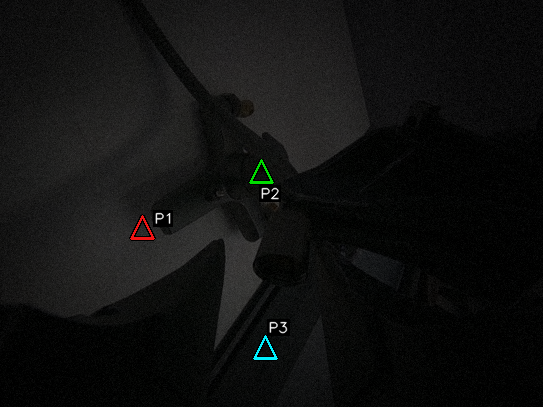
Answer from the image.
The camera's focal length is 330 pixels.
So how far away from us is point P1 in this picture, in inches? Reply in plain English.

Its depth is about 12.5 inches.

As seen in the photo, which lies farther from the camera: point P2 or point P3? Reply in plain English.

Point P3 is further away.

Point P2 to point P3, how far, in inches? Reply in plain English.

It comes to 10.9 inches.

